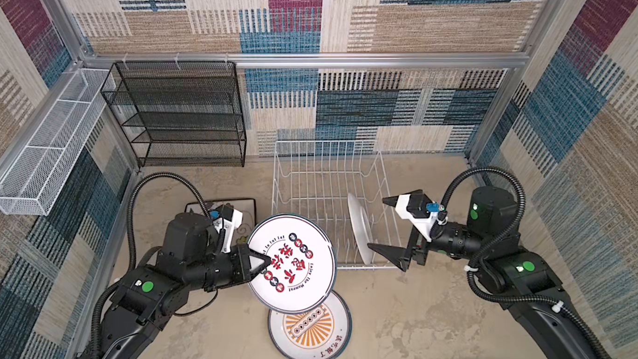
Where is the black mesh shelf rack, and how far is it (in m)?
(173, 114), 1.117 m
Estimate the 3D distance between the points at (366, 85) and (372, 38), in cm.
15.1
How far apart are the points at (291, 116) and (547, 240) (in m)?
0.798
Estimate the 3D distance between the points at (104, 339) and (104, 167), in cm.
76.5
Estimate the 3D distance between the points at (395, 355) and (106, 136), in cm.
102.1
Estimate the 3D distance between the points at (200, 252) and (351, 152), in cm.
71.3
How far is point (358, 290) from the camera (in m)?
0.924
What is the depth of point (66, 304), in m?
0.884
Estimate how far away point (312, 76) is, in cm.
103.0
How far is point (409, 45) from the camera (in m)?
0.961
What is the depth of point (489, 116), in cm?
110.8
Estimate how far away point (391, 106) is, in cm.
112.4
